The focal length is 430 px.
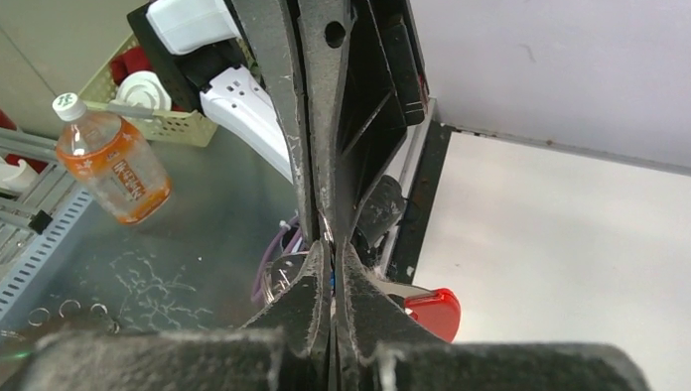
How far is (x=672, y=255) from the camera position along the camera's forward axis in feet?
1.784

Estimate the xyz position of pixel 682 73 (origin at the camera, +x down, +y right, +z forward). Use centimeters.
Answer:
(-15.9, 44.2, 56.5)

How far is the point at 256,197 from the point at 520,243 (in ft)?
1.226

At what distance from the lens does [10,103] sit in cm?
158.3

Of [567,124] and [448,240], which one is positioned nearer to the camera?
[448,240]

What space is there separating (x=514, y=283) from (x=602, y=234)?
0.471 ft

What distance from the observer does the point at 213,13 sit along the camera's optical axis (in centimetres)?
36.6

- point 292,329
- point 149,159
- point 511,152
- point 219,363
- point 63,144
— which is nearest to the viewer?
point 219,363

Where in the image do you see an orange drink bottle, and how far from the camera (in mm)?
(112, 167), 526 mm

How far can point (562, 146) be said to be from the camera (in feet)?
2.343

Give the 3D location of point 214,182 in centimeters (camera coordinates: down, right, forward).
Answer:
(-2.0, -20.0, 65.3)

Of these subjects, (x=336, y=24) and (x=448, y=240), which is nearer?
(x=336, y=24)

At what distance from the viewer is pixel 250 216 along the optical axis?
61.3cm

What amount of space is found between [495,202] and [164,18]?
1.550 ft

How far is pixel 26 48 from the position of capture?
129.0 centimetres

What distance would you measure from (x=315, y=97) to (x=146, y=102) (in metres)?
0.633

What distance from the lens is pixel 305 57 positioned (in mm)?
157

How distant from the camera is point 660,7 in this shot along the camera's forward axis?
0.513 m
